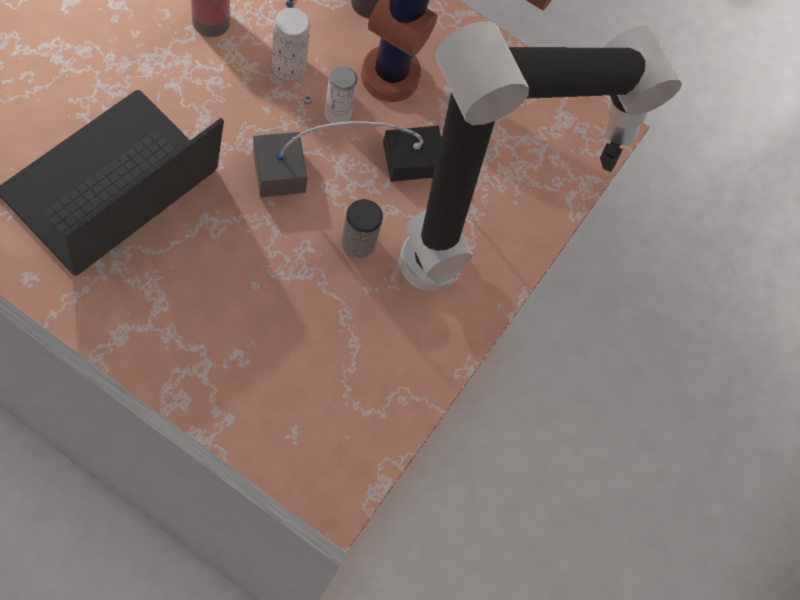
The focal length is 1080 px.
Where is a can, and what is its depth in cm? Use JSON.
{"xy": [361, 228], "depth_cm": 191.4}
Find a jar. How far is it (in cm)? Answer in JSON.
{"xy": [290, 43], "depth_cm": 202.4}
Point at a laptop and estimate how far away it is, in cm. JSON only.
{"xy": [103, 174], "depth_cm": 200.4}
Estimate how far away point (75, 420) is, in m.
1.87
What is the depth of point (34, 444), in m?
2.49
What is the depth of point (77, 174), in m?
2.00
